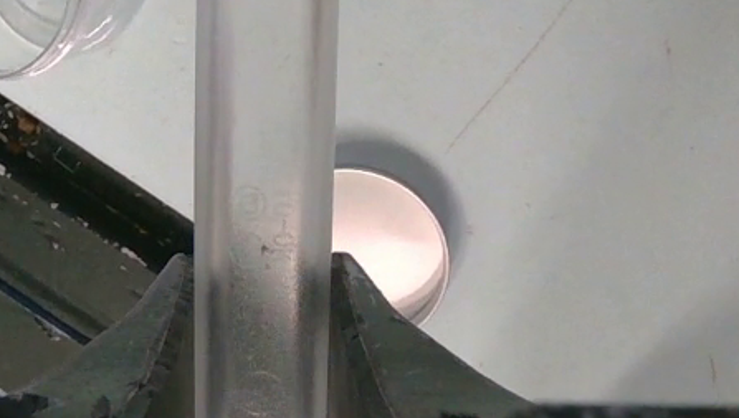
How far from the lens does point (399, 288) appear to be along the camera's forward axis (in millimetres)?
325

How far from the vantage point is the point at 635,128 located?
29.4 centimetres

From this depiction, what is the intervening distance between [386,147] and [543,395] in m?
0.136

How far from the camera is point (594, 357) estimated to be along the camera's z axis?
1.087 feet

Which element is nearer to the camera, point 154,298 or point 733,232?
point 154,298

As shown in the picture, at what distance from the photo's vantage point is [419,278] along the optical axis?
1.057ft

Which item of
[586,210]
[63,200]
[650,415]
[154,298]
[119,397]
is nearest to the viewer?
[650,415]

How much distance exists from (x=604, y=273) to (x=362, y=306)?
0.755 ft

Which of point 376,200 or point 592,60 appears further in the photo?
point 376,200

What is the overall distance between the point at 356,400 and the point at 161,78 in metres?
0.251

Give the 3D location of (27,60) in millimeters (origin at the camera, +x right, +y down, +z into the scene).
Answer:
(-157, -68, 306)

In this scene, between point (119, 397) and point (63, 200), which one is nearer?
point (119, 397)

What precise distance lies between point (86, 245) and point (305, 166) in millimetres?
264

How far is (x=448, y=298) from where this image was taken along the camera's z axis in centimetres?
32.8

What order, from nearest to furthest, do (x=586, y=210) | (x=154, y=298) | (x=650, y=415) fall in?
1. (x=650, y=415)
2. (x=154, y=298)
3. (x=586, y=210)

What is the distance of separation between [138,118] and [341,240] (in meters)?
0.107

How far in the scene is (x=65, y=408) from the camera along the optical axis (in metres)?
0.069

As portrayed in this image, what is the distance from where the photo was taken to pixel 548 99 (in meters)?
0.293

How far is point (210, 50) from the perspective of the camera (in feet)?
0.324

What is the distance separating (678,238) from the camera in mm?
308

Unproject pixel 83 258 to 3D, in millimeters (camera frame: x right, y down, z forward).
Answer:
(-142, 25, 338)

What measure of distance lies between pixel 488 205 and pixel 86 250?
0.627 ft

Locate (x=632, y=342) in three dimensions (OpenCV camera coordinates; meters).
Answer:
(0.111, 0.057, 0.327)
